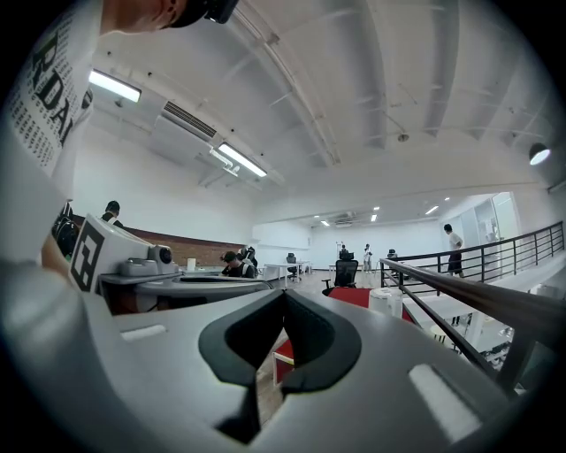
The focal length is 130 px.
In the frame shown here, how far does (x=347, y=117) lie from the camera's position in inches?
72.93

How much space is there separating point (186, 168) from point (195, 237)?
5.235ft

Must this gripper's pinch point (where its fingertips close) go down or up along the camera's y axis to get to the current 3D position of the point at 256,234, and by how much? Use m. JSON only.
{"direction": "down", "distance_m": 0.248}

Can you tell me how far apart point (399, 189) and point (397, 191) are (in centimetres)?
5.4

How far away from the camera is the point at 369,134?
2.13 metres

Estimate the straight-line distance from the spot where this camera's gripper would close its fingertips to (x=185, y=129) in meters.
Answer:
2.30

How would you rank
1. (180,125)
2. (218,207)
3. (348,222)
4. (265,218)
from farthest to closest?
1. (348,222)
2. (265,218)
3. (218,207)
4. (180,125)

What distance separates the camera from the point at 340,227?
5845 mm

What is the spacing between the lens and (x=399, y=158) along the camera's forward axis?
2.16 m

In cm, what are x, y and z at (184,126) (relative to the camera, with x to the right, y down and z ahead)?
(-139.5, -136.1, 132.2)

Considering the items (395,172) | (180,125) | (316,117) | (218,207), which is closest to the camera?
(180,125)

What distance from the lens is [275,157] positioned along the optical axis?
279.1 cm

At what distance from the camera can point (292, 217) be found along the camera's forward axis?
3373 mm

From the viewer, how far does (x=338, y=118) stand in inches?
74.46

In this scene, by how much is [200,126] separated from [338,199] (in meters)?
2.83

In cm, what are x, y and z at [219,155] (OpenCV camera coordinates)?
(-108.6, -116.2, 192.5)

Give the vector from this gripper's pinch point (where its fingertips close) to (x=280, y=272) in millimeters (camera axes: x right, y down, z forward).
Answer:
(-184, 1910, 5197)

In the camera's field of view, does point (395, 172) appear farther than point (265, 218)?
No

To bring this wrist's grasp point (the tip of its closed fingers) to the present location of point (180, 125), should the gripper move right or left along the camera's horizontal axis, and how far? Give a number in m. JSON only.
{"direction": "left", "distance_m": 1.416}

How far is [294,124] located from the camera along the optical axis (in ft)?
6.60

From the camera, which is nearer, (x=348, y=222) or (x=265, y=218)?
(x=265, y=218)

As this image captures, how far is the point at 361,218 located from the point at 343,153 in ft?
10.68

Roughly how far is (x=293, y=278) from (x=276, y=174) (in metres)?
3.96

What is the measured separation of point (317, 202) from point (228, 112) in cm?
252.3

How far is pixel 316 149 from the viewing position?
101.67 inches

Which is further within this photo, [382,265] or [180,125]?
[382,265]

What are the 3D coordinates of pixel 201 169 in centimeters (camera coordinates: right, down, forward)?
(-200.1, -133.1, 272.0)
